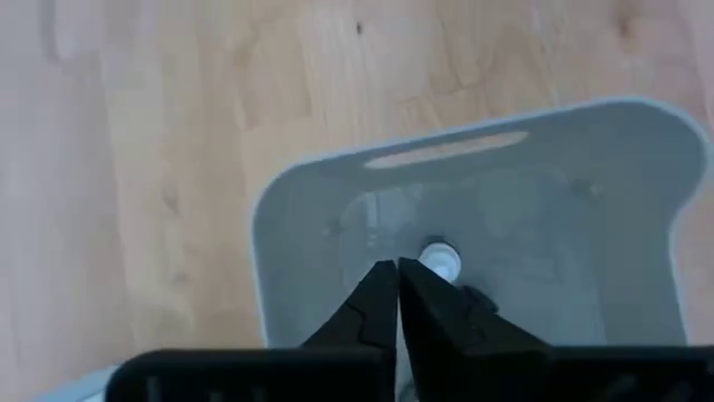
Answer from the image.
### Determine whether the white bottle cap near column 438, row 260 is within 10 cm of the end-effector fingertips. True or false?
true

